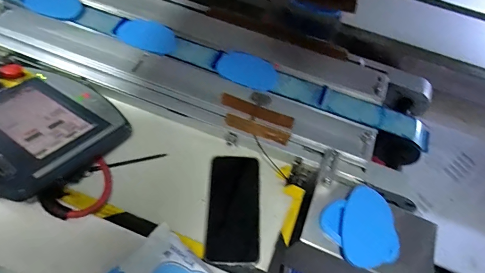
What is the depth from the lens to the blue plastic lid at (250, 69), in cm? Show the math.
Edges: (218, 60), (277, 83)
True size parallel to the image plane ≈ 11.3 cm
Size in pixels = √((277 - 218)² + (83 - 60)²) = 63 px
Focal length ≈ 350 px
Distance = focal length × true size / size in pixels = 350 × 11.3 / 63 = 62.8 cm
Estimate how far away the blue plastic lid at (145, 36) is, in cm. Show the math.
Edges: (117, 27), (176, 45)
True size parallel to the image plane ≈ 11.3 cm
Size in pixels = √((176 - 117)² + (45 - 27)²) = 62 px
Distance = focal length × true size / size in pixels = 350 × 11.3 / 62 = 63.8 cm
